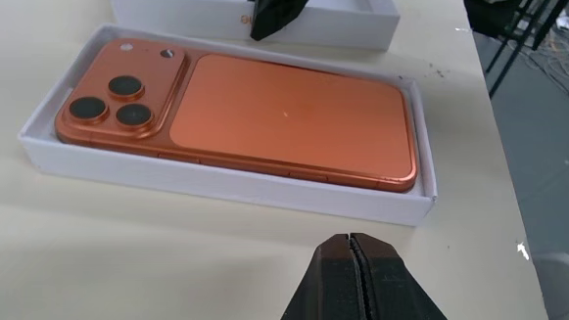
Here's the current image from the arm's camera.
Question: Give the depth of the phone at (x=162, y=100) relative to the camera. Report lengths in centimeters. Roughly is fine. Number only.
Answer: 17

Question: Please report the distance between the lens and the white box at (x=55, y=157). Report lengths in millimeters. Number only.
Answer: 158

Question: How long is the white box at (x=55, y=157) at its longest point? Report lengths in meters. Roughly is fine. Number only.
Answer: 0.18

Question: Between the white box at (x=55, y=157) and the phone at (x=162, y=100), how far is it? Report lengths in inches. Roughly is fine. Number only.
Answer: 2

